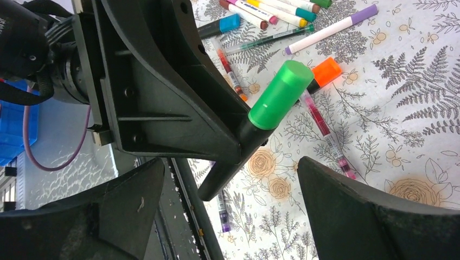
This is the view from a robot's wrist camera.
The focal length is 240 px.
**Compared with the purple-capped marker at (369, 12), which side is the blue-capped highlighter at (227, 24) on in the image, left or right?**
left

**Is the orange cap at (328, 70) wider than 1 cm across?**
Yes.

**Determine if the blue-capped highlighter at (227, 24) sits right or left of the orange cap at (328, 70) in the picture.**
left

**To bring the orange cap at (328, 70) over to the purple-capped marker at (369, 12), does the robot need to move it down or up in the image?**
up

**Tell me whether the orange cap at (328, 70) needs to go down or up in the image to reach the blue-capped highlighter at (227, 24).**
up

